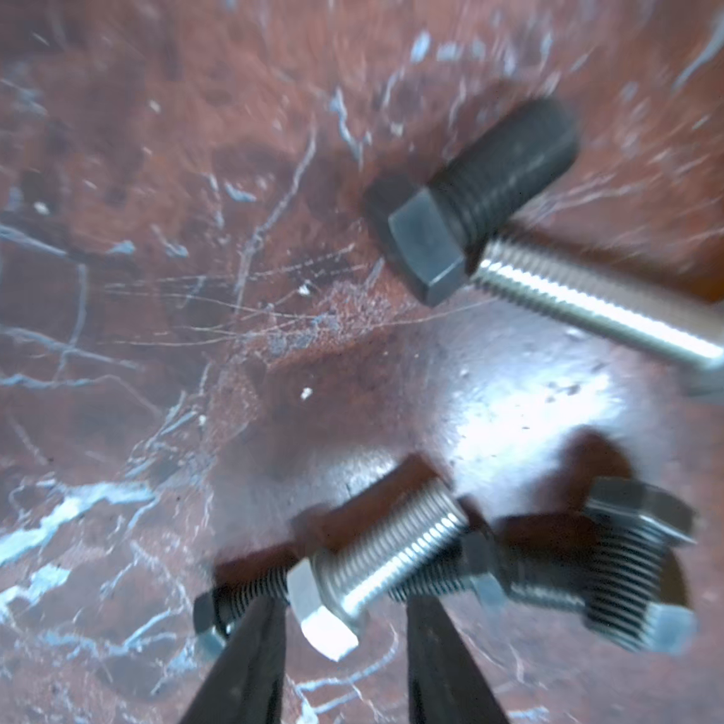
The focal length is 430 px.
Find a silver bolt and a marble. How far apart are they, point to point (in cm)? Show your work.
Silver bolt: pixel (337, 582), depth ≈ 11.7 cm
Marble: pixel (92, 351), depth ≈ 11.4 cm
Offset in the image plane ≈ 8.8 cm
Depth offset = 11.7 - 11.4 = 0.3 cm
Straight-line distance = √(offset in the image plane² + depth offset²) = √(8.8² + 0.3²) = 8.8 cm
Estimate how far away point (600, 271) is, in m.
0.090
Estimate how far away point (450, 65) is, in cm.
8.9
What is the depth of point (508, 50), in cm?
8.8
